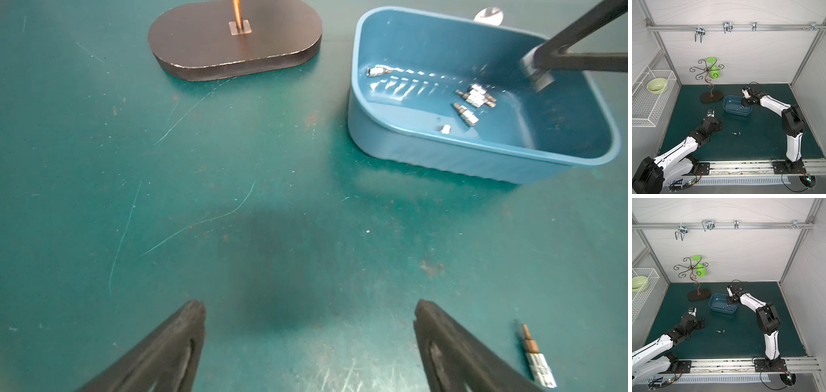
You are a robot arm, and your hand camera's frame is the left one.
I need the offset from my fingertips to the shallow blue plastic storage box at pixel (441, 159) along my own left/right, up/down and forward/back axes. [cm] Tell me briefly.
About 12.3 centimeters right, 2.0 centimeters up and 13.4 centimeters forward.
